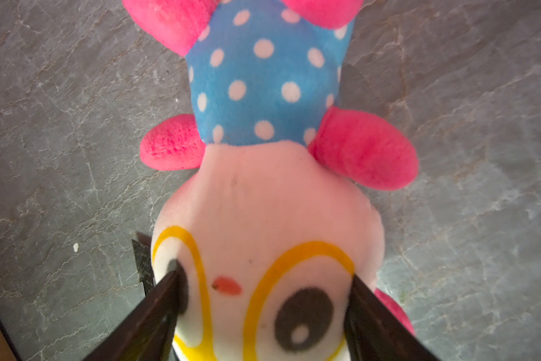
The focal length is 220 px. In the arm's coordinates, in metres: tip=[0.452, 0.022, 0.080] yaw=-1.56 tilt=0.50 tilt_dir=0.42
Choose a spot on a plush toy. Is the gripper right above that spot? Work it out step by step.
Plush toy: pixel (270, 244)
Spot straight below the gripper: (254, 285)
Offset right in the picture ≈ 0.009 m
Offset up in the picture ≈ 0.024 m
Picture right, in the arm's axes = (cos(yaw), sin(yaw)) = (cos(-1.56), sin(-1.56)) = (0.011, -1.000)
Picture up, in the arm's axes = (-sin(yaw), cos(yaw)) = (1.000, 0.011)
Move = offset right · picture right + offset up · picture up = 0.009 · (0.011, -1.000) + 0.024 · (1.000, 0.011) = (0.024, -0.009) m
New position = tip + move = (0.452, 0.022) + (0.024, -0.009) = (0.476, 0.013) m
Distance to move = √(0.024² + (-0.009)²) = 0.026 m
Lined up (within 0.02 m)? 0.026 ≥ 0.02, so no
